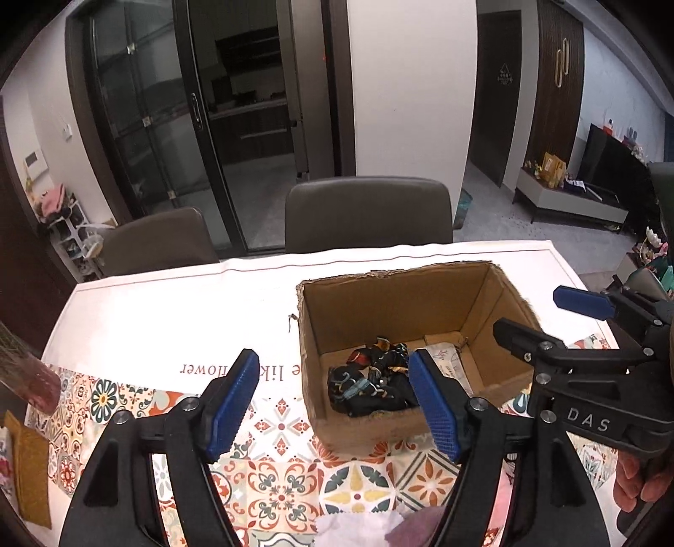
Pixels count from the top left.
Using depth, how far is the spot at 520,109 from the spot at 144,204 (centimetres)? 326.6 centimetres
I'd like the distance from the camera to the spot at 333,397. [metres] 0.279 metres
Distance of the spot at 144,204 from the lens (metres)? 1.333 metres
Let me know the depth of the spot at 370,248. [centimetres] 52.6 centimetres
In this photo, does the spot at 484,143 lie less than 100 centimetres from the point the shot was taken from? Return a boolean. false
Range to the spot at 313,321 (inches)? 12.1 inches
